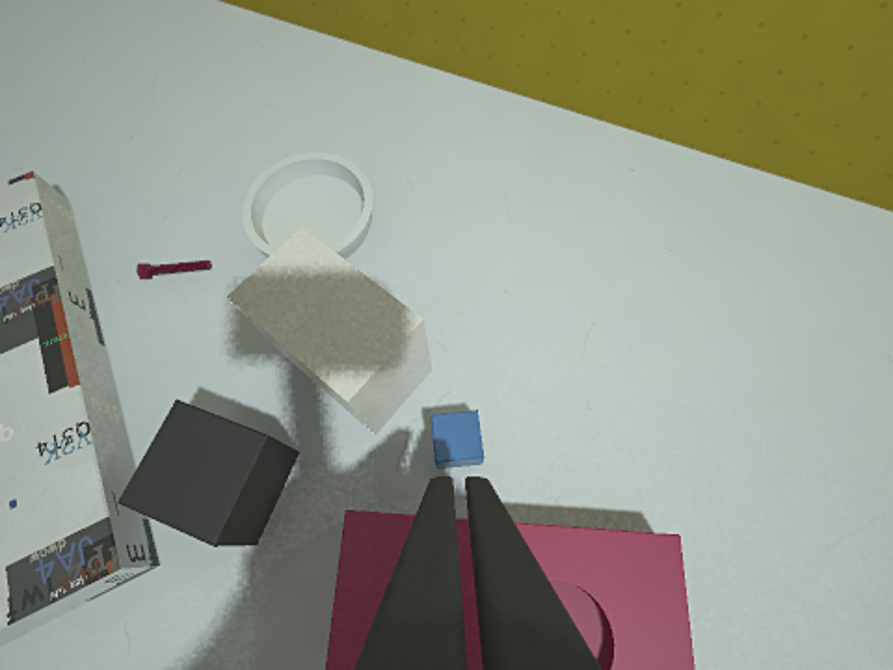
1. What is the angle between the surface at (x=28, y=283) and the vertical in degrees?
90 degrees
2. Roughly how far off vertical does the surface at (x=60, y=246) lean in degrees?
0 degrees
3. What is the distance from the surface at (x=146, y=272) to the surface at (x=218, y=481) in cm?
12.6 centimeters
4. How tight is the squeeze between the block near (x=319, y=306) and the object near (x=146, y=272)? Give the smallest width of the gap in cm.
5.6 centimeters
